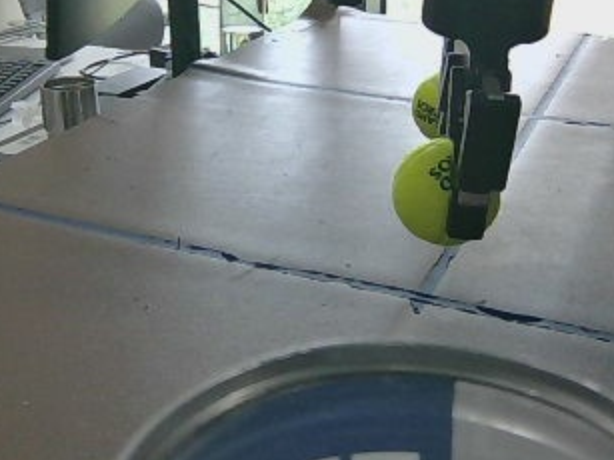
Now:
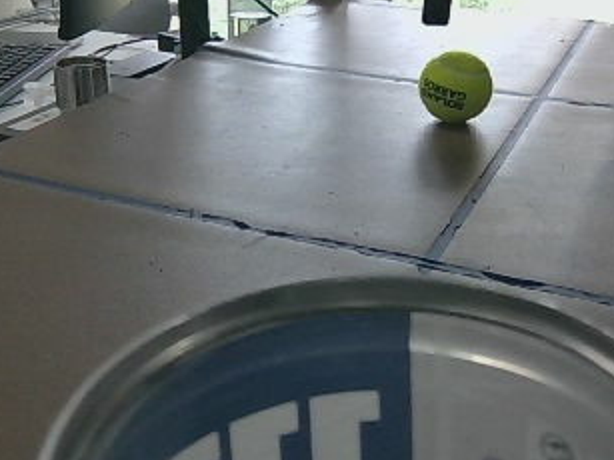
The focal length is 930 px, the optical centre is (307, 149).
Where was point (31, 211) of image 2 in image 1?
[13, 243]
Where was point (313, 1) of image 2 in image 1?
[305, 14]
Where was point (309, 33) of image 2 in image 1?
[301, 49]
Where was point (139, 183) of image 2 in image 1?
[125, 211]
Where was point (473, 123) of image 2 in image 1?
hidden
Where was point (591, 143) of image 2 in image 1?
[587, 165]
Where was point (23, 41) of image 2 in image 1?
[12, 56]
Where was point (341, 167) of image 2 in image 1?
[332, 192]
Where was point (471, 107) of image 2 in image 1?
hidden
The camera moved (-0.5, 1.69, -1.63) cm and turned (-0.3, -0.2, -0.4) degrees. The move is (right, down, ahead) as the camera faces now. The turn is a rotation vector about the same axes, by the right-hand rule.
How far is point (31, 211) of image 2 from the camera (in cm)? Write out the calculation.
In image 1: (13, 243)
Lens distortion: small
Without the rotation = (13, 243) rotated by (0.3, 0.2, 0.4) degrees = (16, 236)
Disparity in y = 236 − 211 = 25 px
Pixels from centre = 236 − 149 = 87 px
Depth = (focal length × move down − pixels from centre × move ahead) / disparity = (930 × 1.69 − 87 × (-1.63)) / 25 = (1571.7 − (-141.81)) / 25 = 1713.51 / 25 = 68.5 cm
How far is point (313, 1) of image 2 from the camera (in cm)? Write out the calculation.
In image 1: (305, 14)
Lens distortion: small
Without the rotation = (305, 14) rotated by (0.3, 0.2, 0.4) degrees = (309, 9)
Disparity in y = 9 − 1 = 8 px, too small to triangulate
Depth ≈ 138.9 cm
